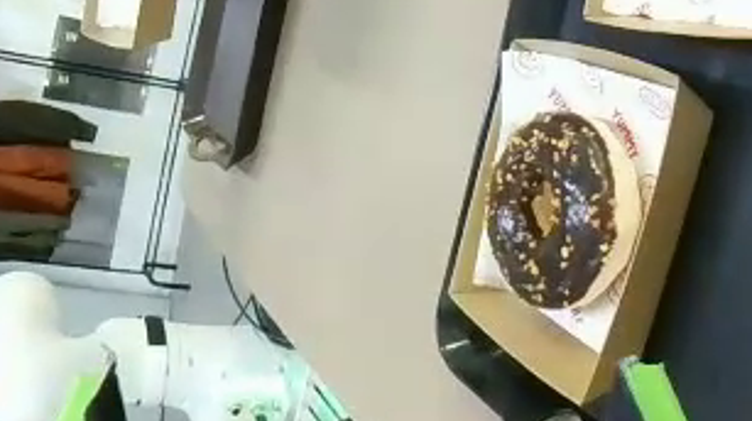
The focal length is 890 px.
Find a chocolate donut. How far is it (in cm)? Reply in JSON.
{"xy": [559, 194], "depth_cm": 39.2}
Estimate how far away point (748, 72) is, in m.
0.344
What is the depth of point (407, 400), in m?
0.571
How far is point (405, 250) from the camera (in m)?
0.608
